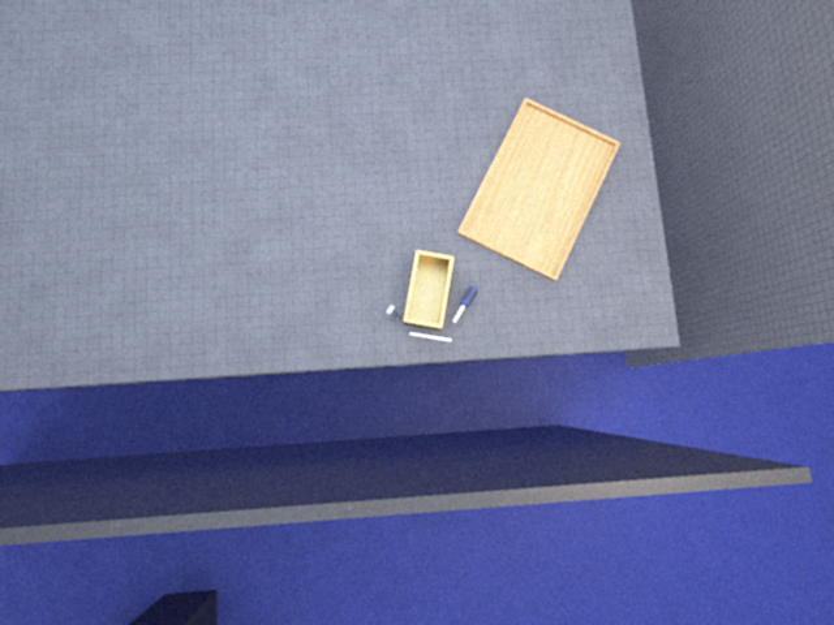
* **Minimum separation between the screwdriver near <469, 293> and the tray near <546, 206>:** 8.1 centimetres
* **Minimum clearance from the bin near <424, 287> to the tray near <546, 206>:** 5.9 centimetres
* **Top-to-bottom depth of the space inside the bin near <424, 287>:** 5.1 centimetres
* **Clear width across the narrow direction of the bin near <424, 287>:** 5.7 centimetres
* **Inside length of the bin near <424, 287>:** 12.0 centimetres
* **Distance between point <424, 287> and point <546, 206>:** 28.7 centimetres
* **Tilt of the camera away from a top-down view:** 9°
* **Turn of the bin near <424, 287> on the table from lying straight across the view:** 80°
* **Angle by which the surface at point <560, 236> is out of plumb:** 90°
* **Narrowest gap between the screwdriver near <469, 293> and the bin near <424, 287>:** 1.9 centimetres
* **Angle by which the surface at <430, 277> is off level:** 0°
